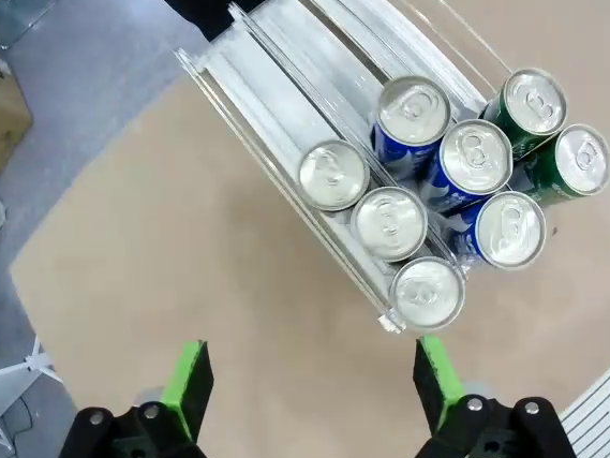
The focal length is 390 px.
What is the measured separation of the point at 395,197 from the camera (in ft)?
0.85

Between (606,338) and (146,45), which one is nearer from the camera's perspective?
(606,338)

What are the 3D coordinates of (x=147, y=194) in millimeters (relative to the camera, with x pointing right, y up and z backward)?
(-187, 40, -432)

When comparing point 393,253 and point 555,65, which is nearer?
point 393,253

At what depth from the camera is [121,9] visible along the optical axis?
1497 millimetres

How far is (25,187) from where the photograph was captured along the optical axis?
153.0cm

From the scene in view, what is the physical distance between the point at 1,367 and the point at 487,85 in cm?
235.8

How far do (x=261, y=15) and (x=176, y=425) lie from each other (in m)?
0.44

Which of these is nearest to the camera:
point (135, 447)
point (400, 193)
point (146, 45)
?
point (135, 447)

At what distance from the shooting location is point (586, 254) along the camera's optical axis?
0.34m

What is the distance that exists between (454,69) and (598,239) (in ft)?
0.82

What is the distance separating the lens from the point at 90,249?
445 millimetres

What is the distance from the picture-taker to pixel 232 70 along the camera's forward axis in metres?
0.41

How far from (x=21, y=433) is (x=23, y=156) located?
1.49 m

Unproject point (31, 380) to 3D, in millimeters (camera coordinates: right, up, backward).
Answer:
(-1289, -712, -1393)

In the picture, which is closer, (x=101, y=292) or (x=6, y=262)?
(x=101, y=292)

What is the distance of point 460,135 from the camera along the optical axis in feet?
0.78

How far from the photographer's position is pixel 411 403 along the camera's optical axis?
372mm

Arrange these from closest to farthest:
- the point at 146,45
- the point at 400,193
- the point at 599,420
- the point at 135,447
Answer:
the point at 135,447 < the point at 400,193 < the point at 599,420 < the point at 146,45

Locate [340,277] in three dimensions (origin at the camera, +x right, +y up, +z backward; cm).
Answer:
(3.6, -4.9, -38.9)

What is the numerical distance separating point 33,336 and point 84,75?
1255mm

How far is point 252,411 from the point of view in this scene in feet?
1.31

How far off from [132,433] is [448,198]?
0.26 m
